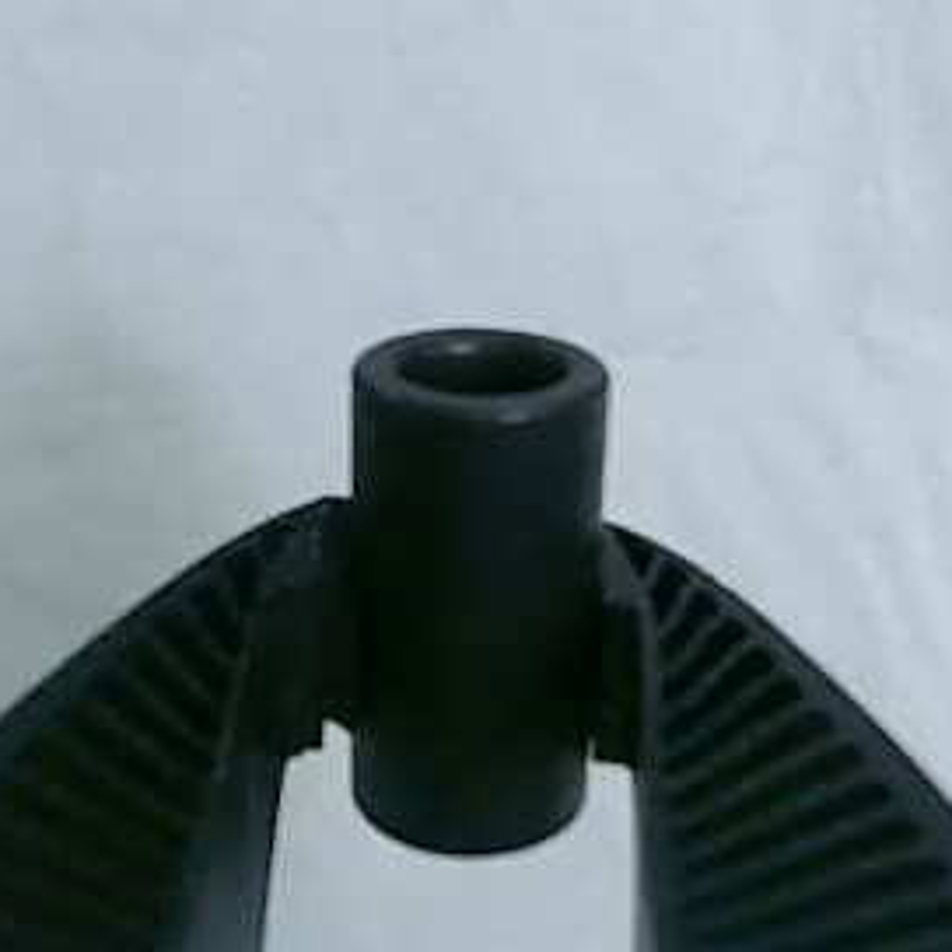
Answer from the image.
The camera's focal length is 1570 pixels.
Q: Looking at the black sleeve seen at (474,547), how wide is it in mm?
A: 21mm.
Q: length the black sleeve seen at (474,547) please
(Unit: mm)
A: 44mm.
Q: What distance separates the black sleeve seen at (474,547) from the camera in mm?
A: 123mm.
